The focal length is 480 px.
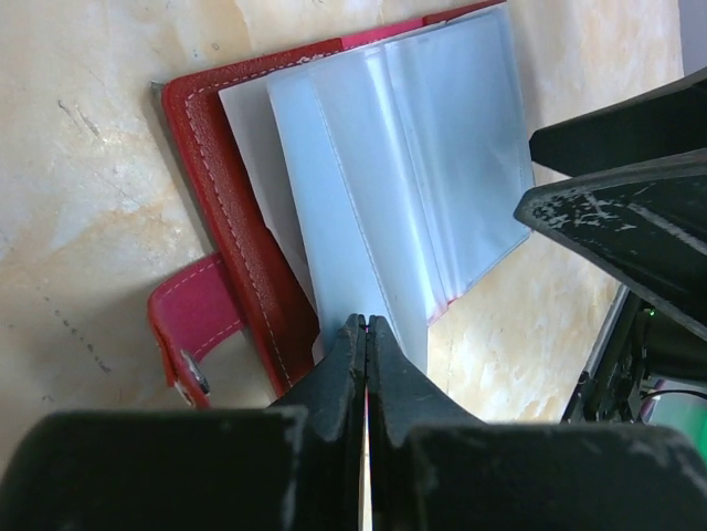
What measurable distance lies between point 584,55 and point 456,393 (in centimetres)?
21.1

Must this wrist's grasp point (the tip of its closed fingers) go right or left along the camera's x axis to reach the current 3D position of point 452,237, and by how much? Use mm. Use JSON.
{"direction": "right", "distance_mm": 34}

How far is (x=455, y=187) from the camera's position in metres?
0.18

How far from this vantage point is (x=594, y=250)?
0.537ft

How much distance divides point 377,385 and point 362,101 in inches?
3.60

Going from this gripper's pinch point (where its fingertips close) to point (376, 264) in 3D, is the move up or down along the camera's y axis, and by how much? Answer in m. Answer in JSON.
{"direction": "up", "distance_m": 0.019}

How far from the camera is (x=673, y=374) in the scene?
338 mm

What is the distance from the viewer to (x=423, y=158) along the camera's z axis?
0.556 feet

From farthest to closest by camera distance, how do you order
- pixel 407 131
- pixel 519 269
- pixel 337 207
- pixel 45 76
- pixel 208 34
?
1. pixel 519 269
2. pixel 407 131
3. pixel 337 207
4. pixel 208 34
5. pixel 45 76

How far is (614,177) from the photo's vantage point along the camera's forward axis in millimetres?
149

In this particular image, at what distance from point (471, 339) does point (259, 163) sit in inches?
5.12

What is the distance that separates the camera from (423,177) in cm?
17.0

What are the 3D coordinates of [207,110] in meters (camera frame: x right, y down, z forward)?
(-0.035, -0.037, 0.114)

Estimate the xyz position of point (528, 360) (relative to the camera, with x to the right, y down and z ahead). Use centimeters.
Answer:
(9.4, 5.1, 25.4)

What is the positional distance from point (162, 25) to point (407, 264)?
9.9 cm

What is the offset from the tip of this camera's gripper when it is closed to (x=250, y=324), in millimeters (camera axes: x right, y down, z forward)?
(-32, -3, -18)

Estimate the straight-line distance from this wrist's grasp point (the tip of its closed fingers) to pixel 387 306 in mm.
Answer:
13

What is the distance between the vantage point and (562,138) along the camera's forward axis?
21.1 centimetres

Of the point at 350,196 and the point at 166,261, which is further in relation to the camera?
the point at 350,196

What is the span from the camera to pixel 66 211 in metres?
0.10

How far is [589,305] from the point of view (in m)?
0.31

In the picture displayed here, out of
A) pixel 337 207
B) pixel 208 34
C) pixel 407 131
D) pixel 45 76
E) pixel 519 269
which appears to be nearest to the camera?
pixel 45 76

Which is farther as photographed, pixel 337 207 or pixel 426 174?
pixel 426 174

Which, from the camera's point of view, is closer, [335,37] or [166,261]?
[166,261]

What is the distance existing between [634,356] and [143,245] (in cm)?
35.6

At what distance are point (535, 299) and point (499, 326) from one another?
3.8cm

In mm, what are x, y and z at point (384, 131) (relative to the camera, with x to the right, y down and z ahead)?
(10, -43, 153)
